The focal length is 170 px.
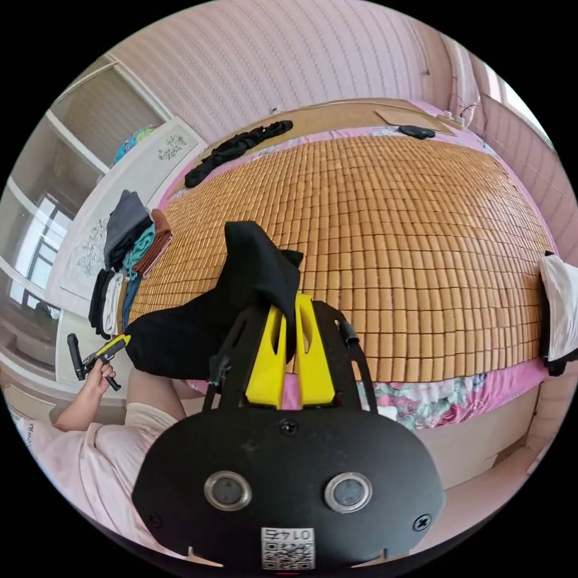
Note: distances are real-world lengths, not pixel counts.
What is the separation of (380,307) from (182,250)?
25.31 inches

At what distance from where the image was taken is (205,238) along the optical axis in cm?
50.5

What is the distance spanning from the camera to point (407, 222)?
0.937ft

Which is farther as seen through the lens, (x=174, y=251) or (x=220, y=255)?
(x=174, y=251)

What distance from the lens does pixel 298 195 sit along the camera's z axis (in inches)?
16.53

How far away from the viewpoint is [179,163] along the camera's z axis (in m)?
1.01

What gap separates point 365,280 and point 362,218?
5.93 inches

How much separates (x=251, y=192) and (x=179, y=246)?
1.141 ft

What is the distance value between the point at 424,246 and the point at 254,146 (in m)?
0.98

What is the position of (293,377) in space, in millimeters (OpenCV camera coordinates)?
(8, 141, 269)

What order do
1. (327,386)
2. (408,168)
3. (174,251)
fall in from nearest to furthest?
(327,386), (408,168), (174,251)

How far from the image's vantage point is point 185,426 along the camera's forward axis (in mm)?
41

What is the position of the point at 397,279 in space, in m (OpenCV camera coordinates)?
(0.191, -0.028, 0.258)

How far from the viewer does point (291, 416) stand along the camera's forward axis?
47mm

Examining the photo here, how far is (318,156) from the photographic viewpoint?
46.9 centimetres

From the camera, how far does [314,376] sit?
0.215 feet

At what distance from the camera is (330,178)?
404mm

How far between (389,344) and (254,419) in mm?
254

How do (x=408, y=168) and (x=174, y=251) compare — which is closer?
(x=408, y=168)

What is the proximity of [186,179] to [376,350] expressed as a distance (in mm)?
1256

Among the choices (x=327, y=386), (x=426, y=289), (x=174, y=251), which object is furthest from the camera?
(x=174, y=251)

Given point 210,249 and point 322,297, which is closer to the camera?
point 322,297

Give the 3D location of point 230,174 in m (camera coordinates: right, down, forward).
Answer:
(-0.272, -0.567, 0.645)
